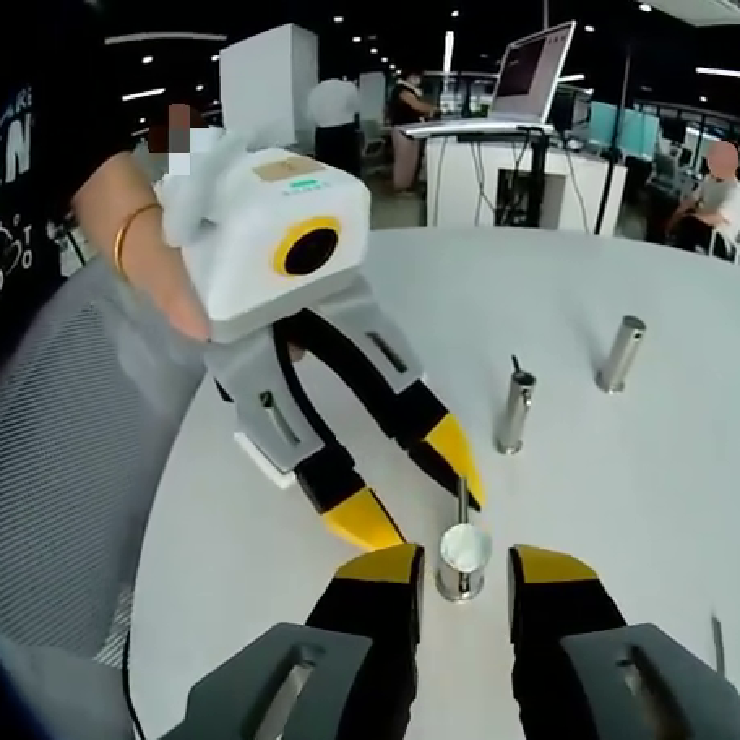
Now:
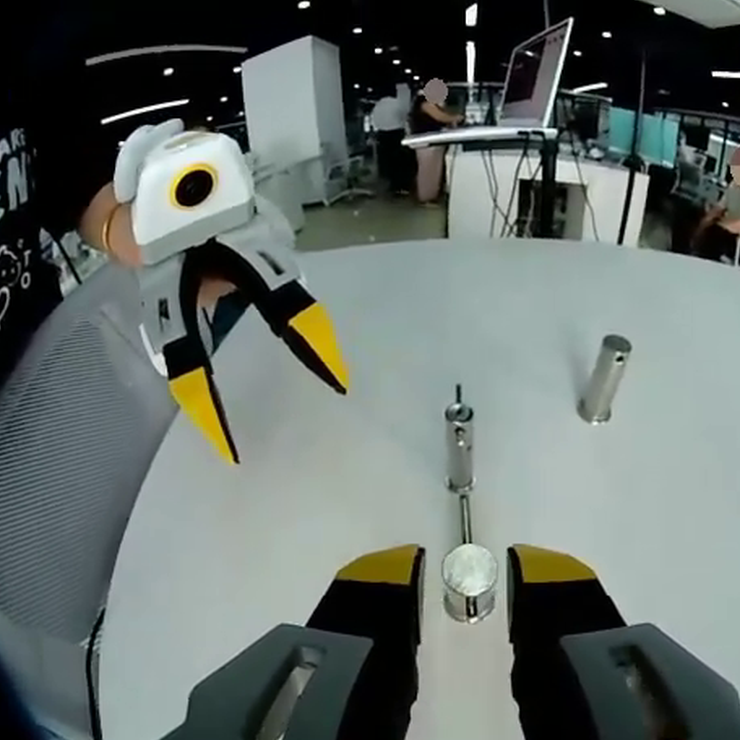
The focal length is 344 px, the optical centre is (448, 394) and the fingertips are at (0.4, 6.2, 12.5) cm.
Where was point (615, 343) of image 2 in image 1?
[632, 322]
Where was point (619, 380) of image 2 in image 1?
[634, 355]
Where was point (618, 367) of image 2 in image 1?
[634, 343]
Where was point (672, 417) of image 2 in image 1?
[675, 389]
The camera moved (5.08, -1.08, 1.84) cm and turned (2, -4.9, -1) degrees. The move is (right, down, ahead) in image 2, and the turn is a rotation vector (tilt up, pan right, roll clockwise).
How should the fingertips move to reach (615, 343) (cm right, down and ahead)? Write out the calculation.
Match in image 1: (632, 322)
Lens distortion: too large to triangulate
Depth by eye ≈ 19.6 cm
Right of the camera ≈ 10.5 cm
Down from the camera ≈ -3.2 cm
Offset = (right, down, depth) - fingertips = (10.5, -3.2, 19.6) - (0.4, 6.2, 12.5) = (10.1, -9.4, 7.1) cm
Between the fingers? no
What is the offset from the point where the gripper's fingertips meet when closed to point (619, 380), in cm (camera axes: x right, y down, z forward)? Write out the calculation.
Match in image 1: (634, 355)
Lens distortion: too large to triangulate
Depth by eye ≈ 20.8 cm
Right of the camera ≈ 11.3 cm
Down from the camera ≈ -0.9 cm
Offset = (right, down, depth) - fingertips = (11.3, -0.9, 20.8) - (0.4, 6.2, 12.5) = (10.9, -7.1, 8.3) cm
Between the fingers? no
